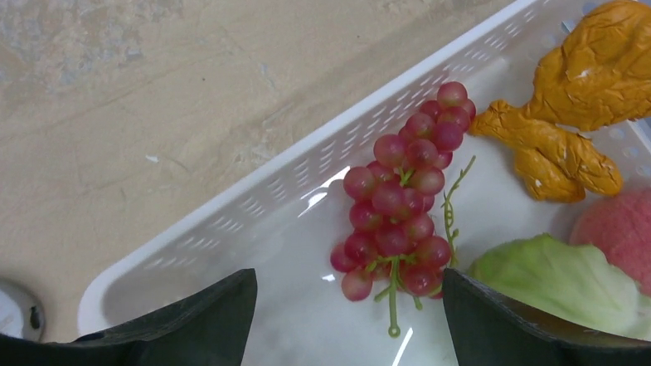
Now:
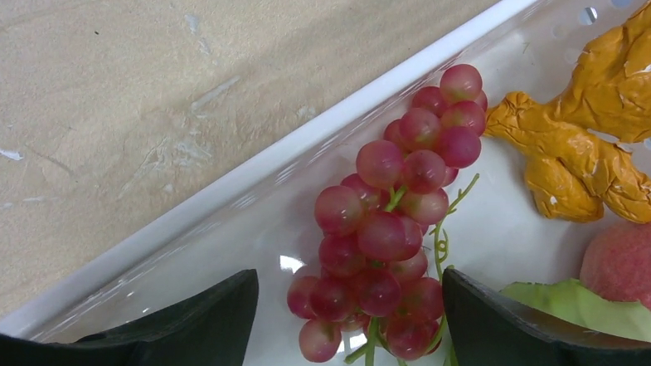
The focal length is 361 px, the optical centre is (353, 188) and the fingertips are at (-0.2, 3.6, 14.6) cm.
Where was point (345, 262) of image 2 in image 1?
[368, 219]
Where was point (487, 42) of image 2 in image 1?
[471, 65]
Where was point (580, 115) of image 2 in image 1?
[545, 113]
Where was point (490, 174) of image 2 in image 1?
[487, 166]
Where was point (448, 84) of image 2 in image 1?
[442, 96]
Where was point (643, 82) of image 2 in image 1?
[582, 84]
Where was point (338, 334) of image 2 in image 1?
[369, 277]
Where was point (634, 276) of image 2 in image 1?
[603, 235]
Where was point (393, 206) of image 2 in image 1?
[404, 182]
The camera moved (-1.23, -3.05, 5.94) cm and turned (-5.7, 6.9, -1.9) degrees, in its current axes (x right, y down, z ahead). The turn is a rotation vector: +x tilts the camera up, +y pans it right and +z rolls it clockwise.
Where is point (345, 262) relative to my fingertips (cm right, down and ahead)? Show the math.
Same point in image 1: (368, 219)
Lens distortion: small
With the camera's turn undone = (368, 219) rotated by (5.7, -6.9, 1.9) degrees = (324, 183)
Parallax in y = 183 - 262 = -79 px
Pixels from centre = 183 - 188 = -5 px
Depth = (focal length * move down - pixels from centre * move ahead) / parallax = (361 * (-3.05) - (-5) * 5.94) / (-79) = (-1101.05 - (-29.7)) / (-79) = -1071.35 / (-79) = 13.6 cm
Right of the camera = (x - centre x) * depth / focal length = (345 - 353) * 13.6 / 361 = -0.3 cm
Down from the camera = (y - centre y) * depth / focal length = (262 - 188) * 13.6 / 361 = 2.8 cm
From the fingertips = (right, down, depth) - fingertips = (-0.3, 2.8, 13.6) - (-0.2, 3.6, 14.6) = (-0.1, -0.8, -1.0) cm
Between the fingers? maybe
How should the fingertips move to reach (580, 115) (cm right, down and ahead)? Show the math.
Same point in image 1: (545, 113)
Lens distortion: small
With the camera's turn undone = (545, 113) rotated by (5.7, -6.9, 1.9) degrees = (499, 85)
Parallax in x = 499 - 580 = -81 px
Pixels from centre = 499 - 353 = 146 px
Depth = (focal length * move right - pixels from centre * move ahead) / parallax = (361 * (-1.23) - 146 * 5.94) / (-81) = (-444.03 - 867.24) / (-81) = -1311.27 / (-81) = 16.2 cm
Right of the camera = (x - centre x) * depth / focal length = (580 - 353) * 16.2 / 361 = 10.2 cm
Down from the camera = (y - centre y) * depth / focal length = (115 - 188) * 16.2 / 361 = -3.3 cm
From the fingertips = (right, down, depth) - fingertips = (10.2, -3.3, 16.2) - (-0.2, 3.6, 14.6) = (10.4, -6.9, 1.6) cm
Between the fingers? no
